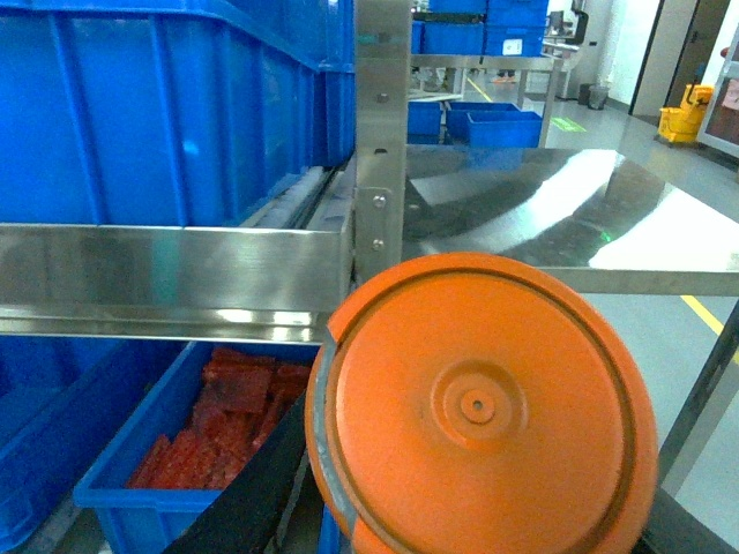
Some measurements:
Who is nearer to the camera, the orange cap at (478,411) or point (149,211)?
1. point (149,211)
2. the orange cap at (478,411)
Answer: 2
